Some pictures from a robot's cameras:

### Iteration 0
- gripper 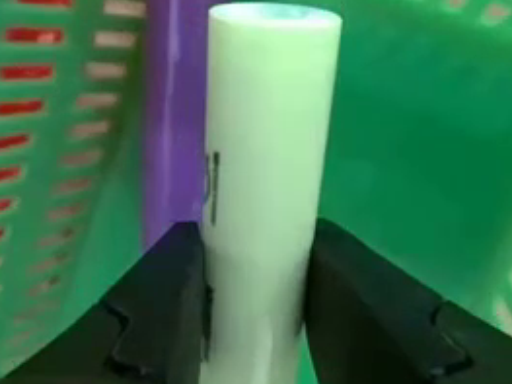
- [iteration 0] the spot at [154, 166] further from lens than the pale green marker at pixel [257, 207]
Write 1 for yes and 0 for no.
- 1
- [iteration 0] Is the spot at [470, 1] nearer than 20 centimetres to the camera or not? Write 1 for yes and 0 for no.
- 1

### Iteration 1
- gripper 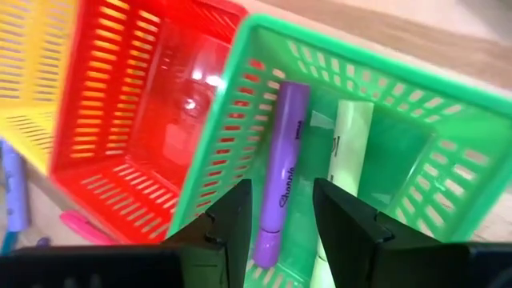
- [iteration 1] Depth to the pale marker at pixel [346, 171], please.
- approximately 14.0 centimetres
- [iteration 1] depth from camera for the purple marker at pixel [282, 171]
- approximately 15.4 centimetres
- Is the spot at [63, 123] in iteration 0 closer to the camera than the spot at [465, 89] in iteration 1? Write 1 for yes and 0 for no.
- 0
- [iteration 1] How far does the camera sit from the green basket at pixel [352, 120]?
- approximately 13.6 centimetres
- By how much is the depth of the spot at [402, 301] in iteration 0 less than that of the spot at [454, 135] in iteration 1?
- 3.8 centimetres
